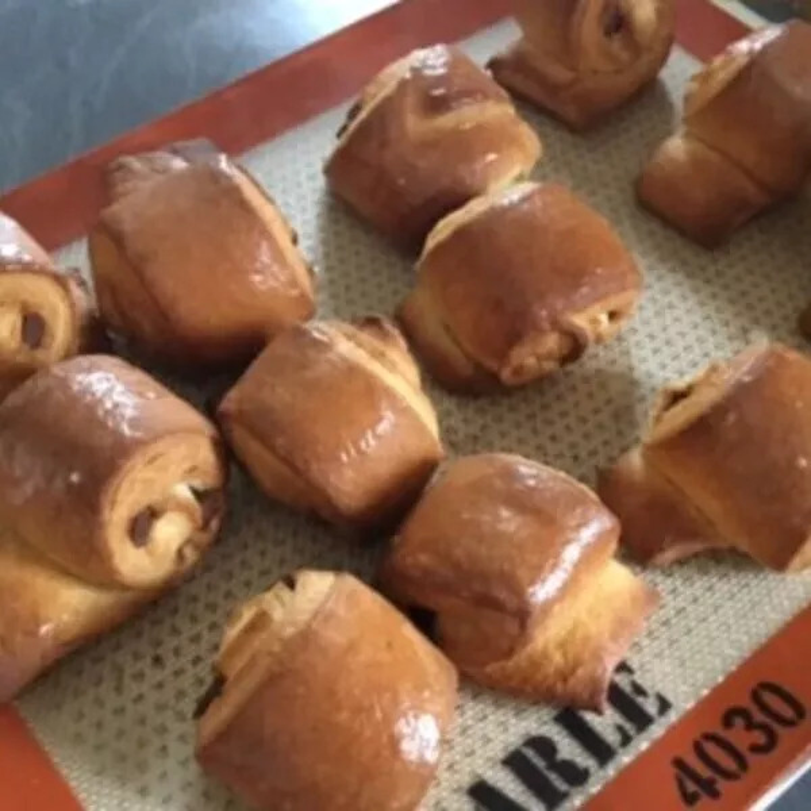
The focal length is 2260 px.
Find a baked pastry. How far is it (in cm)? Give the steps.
Pixel: (521, 579)
Edges: (429, 489), (612, 671)
Size in the image = sqrt((612 - 429)^2 + (671 - 489)^2) = 258 px
Physical size: about 8.0 cm
Distance = focal length * physical size / size in the image = 2260 * 8.0 / 258 = 70.1 cm
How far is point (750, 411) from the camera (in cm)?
72.6
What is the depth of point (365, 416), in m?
0.722
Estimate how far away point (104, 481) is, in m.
0.689
